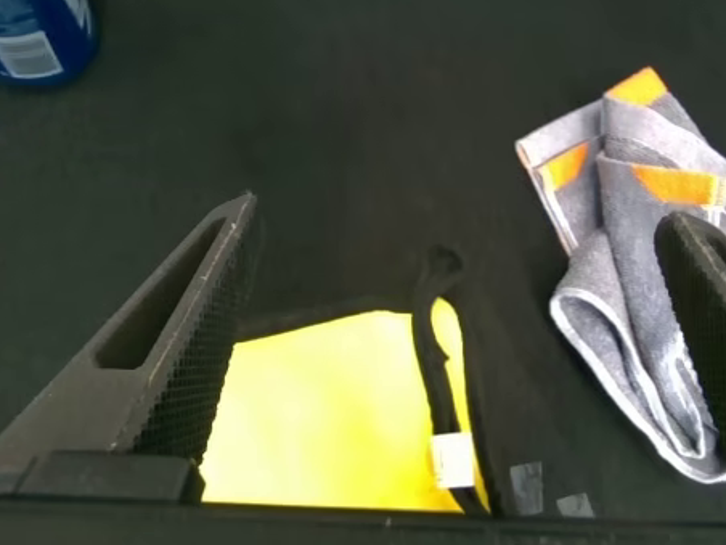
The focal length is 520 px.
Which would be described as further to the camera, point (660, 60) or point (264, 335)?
point (660, 60)

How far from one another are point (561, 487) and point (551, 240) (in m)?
0.15

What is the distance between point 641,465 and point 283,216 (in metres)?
0.27

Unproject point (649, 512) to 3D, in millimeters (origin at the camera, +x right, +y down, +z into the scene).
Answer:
(177, 148, 306)

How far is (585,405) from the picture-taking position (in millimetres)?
314

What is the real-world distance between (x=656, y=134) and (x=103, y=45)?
33.6 centimetres

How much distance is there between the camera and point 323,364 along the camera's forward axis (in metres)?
0.25

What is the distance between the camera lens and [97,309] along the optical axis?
268 millimetres

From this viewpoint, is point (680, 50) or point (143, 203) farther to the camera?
point (680, 50)

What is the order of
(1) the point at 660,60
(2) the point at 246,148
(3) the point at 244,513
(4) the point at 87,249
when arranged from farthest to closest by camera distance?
(1) the point at 660,60
(2) the point at 246,148
(4) the point at 87,249
(3) the point at 244,513

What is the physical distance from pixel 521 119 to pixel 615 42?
12.9cm

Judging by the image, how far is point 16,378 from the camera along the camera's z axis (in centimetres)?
25.3

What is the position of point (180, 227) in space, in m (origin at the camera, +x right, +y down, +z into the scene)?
(-0.098, -0.024, 0.288)

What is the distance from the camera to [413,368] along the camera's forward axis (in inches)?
10.11

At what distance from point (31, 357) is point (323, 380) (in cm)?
13.9

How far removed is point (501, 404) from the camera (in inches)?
11.92

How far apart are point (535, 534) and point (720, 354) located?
0.207 feet

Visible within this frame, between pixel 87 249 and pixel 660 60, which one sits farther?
pixel 660 60

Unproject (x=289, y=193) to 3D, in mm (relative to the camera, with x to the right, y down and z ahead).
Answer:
(-42, -46, 307)

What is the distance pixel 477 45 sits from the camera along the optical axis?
36.9cm

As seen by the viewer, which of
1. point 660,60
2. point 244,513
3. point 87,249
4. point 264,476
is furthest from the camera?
point 660,60

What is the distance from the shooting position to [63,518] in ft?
0.17

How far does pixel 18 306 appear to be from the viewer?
26.1 cm
